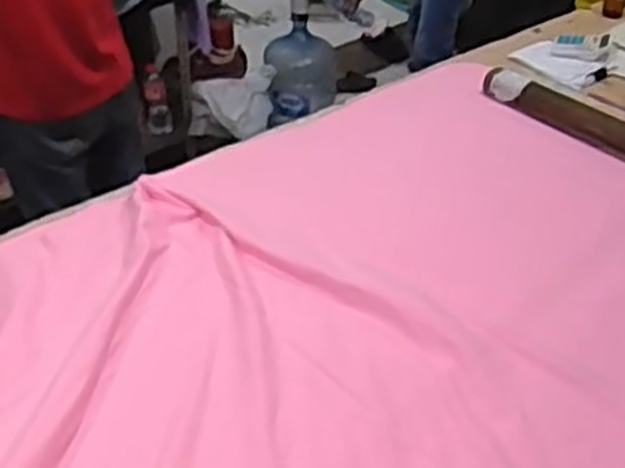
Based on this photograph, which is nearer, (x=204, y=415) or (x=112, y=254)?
(x=204, y=415)

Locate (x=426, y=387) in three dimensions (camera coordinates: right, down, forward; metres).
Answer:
(0.146, 0.196, 1.067)

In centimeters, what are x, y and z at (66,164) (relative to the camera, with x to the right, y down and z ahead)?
(-50.3, -14.4, 186.1)

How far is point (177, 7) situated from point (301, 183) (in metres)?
1.41

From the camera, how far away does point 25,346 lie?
3.747 ft

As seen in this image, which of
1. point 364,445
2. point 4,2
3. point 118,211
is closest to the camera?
point 364,445

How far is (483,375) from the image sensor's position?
109.7 cm

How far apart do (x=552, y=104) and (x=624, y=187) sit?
0.834 feet

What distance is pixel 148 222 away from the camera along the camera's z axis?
1.35 metres

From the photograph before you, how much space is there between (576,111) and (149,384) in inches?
38.58

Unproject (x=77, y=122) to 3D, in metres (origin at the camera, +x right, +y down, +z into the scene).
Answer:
(-0.476, -0.229, 1.844)

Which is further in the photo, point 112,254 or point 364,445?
point 112,254

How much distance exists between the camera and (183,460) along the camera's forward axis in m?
0.98

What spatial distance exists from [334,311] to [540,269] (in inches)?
13.37

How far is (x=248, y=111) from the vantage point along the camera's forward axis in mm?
2947

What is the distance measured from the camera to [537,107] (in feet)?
5.42

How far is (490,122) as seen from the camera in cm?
163.8

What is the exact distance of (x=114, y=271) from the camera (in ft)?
4.11

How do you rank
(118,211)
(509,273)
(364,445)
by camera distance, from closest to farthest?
(364,445)
(509,273)
(118,211)

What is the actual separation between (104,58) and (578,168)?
3.160 feet

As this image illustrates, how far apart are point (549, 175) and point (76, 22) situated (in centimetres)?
90.6

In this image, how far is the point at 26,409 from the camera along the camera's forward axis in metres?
1.04
